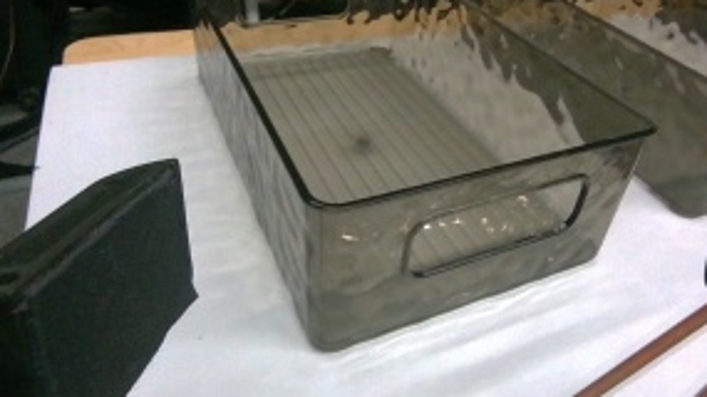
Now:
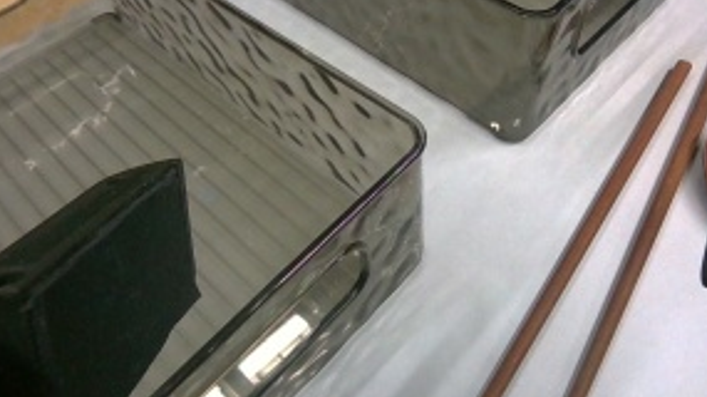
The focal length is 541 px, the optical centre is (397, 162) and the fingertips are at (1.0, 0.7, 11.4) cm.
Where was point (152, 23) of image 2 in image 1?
[423, 56]
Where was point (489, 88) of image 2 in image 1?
[680, 163]
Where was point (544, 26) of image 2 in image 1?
out of view
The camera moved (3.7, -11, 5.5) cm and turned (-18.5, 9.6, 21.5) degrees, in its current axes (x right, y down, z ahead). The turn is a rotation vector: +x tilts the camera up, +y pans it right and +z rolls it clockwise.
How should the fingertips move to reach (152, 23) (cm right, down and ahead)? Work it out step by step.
Same point in image 1: (423, 56)
Lens distortion: small
Without the rotation = (423, 56) rotated by (18.5, -9.6, -21.5) degrees = (248, -128)
Disparity in y = -128 − 23 = -151 px
Pixels from centre = -128 − 162 = -290 px
Depth = (focal length × move down − pixels from centre × move ahead) / disparity = (541 × (-11) − (-290) × 5.5) / (-151) = (-5951 − (-1595)) / (-151) = -4356 / (-151) = 28.8 cm
Right of the camera = (x − centre x) × depth / focal length = (152 − 397) × 28.8 / 541 = -13.0 cm
Down from the camera = (y − centre y) × depth / focal length = (23 − 162) × 28.8 / 541 = -7.4 cm
From the fingertips = (right, down, depth) − fingertips = (-13.0, -7.4, 28.8) − (1.0, 0.7, 11.4) = (-14.0, -8.1, 17.4) cm
Would the fingertips close on that exact spot? no
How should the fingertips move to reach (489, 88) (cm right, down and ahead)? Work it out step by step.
Same point in image 1: (680, 163)
Lens distortion: small
Without the rotation = (680, 163) rotated by (18.5, -9.6, -21.5) degrees = (540, -99)
Disparity in y = -99 − 88 = -187 px
Pixels from centre = -99 − 162 = -261 px
Depth = (focal length × move down − pixels from centre × move ahead) / disparity = (541 × (-11) − (-261) × 5.5) / (-187) = (-5951 − (-1435.5)) / (-187) = -4515.5 / (-187) = 24.1 cm
Right of the camera = (x − centre x) × depth / focal length = (489 − 397) × 24.1 / 541 = 4.1 cm
Down from the camera = (y − centre y) × depth / focal length = (88 − 162) × 24.1 / 541 = -3.3 cm
From the fingertips = (right, down, depth) − fingertips = (4.1, -3.3, 24.1) − (1.0, 0.7, 11.4) = (3.1, -4.0, 12.7) cm
Would the fingertips close on that exact spot? no
